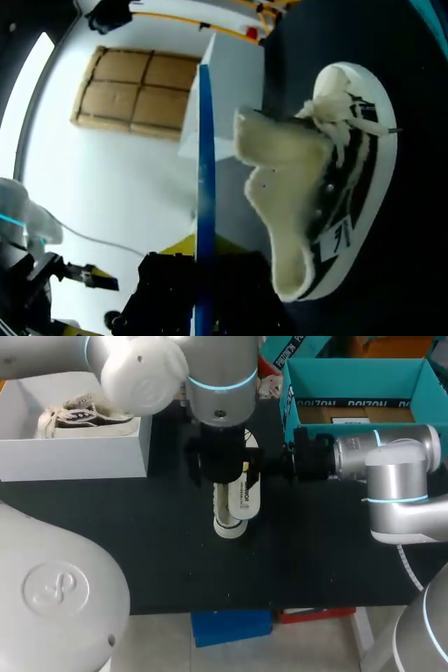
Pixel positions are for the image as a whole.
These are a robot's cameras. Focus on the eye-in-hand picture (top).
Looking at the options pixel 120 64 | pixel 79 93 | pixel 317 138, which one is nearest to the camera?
pixel 317 138

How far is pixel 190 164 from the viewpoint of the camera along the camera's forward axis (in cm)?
156.7

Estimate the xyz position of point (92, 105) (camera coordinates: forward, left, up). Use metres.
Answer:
(1.203, 1.088, 0.537)

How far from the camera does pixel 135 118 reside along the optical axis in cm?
132.6

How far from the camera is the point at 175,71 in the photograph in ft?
4.667

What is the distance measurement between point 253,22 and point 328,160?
7.484 ft

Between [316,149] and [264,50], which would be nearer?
[316,149]

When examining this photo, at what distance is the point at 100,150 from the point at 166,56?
1.028 m

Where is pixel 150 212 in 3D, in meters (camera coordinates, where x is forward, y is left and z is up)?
(1.456, 0.614, -0.384)

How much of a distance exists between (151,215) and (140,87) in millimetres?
1103

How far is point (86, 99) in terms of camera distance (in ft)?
3.886

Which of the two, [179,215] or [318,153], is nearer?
[318,153]

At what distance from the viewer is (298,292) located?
0.450ft

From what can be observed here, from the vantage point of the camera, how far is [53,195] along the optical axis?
1146mm

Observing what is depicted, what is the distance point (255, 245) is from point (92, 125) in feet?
5.059

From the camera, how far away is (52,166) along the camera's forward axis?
115.8 cm

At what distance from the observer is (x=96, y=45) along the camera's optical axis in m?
1.318

